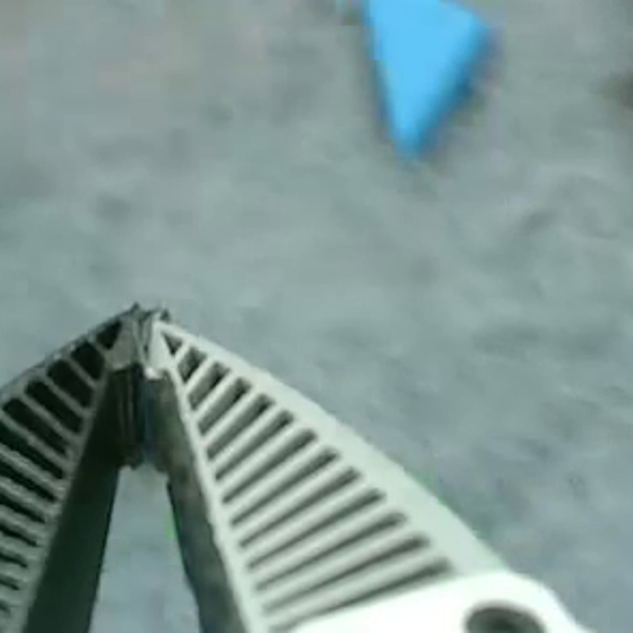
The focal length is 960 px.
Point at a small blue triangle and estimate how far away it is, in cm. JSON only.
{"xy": [424, 52], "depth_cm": 20.4}
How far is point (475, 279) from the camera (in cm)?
19.4
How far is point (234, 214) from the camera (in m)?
0.224
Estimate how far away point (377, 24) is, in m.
0.211
